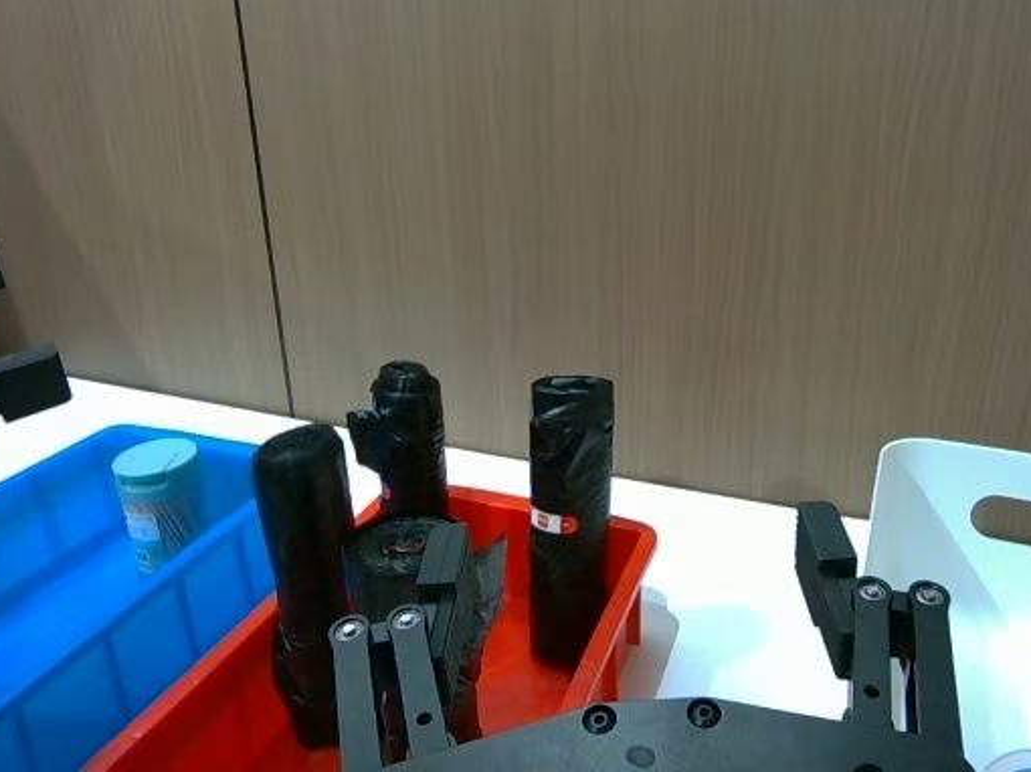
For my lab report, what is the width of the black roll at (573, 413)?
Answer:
roughly 4.1 cm
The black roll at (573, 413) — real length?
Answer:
roughly 16.3 cm
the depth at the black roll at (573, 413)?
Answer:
roughly 41.8 cm
